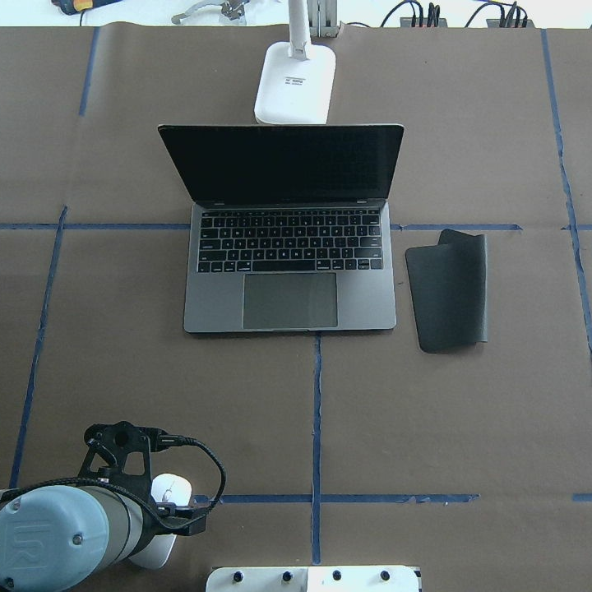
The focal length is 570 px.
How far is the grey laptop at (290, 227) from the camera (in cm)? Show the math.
Endpoints: (189, 227), (390, 227)
True size ~ 31.1 cm
Size in the image = 390 - 189 = 201 px
Distance = focal length * true size / size in the image = 570 * 31.1 / 201 = 88.2 cm
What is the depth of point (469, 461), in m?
0.78
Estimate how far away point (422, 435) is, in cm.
78.7
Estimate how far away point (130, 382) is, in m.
0.81
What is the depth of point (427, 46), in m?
1.03
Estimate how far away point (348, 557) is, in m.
0.73
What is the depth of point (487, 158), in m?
0.94
